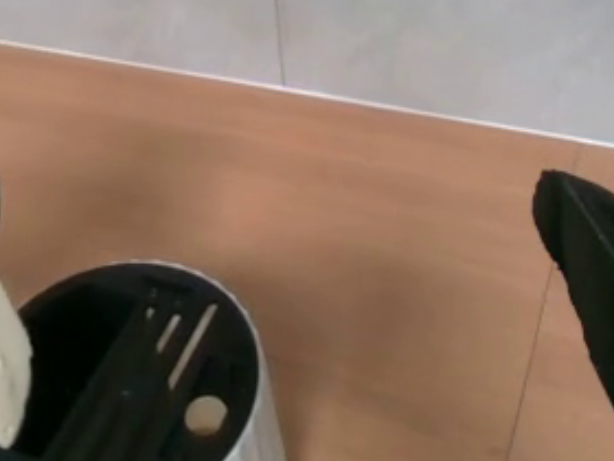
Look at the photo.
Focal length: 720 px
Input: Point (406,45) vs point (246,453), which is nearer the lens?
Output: point (246,453)
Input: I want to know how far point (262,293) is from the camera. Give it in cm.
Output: 65.3 cm
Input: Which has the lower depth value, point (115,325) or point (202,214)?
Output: point (115,325)
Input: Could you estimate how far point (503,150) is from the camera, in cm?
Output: 77.4 cm
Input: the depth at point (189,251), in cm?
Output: 69.0 cm
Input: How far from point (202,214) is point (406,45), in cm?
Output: 27.7 cm
